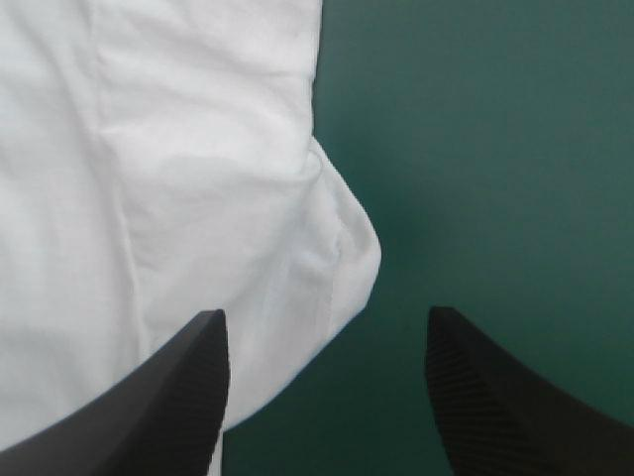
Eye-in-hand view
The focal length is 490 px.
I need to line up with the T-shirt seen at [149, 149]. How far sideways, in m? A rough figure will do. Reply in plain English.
About 0.07 m left, I think.
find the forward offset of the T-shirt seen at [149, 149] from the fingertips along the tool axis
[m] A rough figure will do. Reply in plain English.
About 0.08 m.
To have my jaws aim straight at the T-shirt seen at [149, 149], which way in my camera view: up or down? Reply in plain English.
Up from the camera's view.
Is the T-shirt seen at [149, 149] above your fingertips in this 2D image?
Yes.
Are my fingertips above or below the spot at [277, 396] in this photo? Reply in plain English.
In the photo, the fingertips are above the spot at [277, 396].
